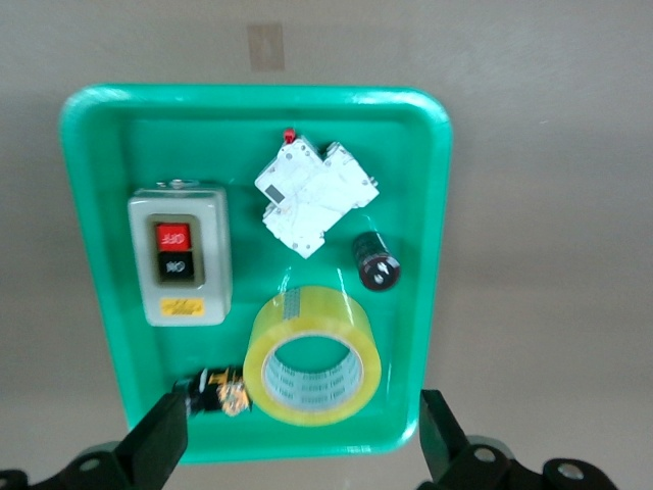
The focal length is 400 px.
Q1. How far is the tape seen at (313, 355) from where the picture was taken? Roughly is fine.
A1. 371 millimeters

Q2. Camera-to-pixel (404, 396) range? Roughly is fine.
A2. 369 millimeters

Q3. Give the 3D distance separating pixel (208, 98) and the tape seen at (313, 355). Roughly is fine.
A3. 238 millimeters

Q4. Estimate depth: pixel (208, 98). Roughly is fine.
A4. 258 millimeters

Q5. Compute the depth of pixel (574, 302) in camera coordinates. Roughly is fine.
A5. 368 millimeters

